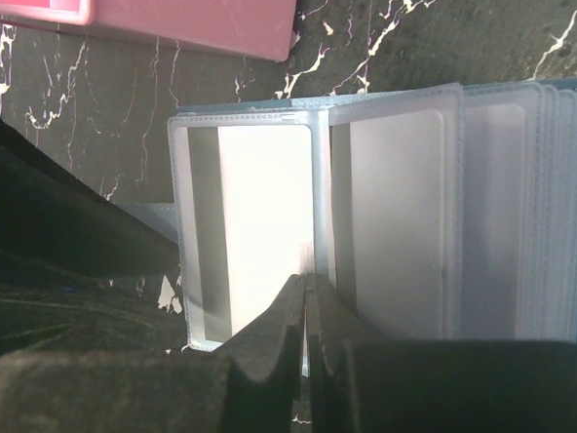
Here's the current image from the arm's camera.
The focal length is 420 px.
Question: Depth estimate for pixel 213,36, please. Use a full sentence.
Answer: From the viewpoint of this photo, pixel 213,36 is 0.117 m away.

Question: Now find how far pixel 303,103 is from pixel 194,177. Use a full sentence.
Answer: A string stretched from pixel 194,177 to pixel 303,103 would measure 0.051 m.

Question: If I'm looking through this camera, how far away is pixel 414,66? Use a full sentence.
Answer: The depth of pixel 414,66 is 0.123 m.

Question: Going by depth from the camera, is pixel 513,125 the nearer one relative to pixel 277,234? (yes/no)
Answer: Yes.

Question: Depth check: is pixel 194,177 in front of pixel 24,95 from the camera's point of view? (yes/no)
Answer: Yes.

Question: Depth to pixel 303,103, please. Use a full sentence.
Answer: Along the camera's viewing axis, pixel 303,103 is 0.140 m out.

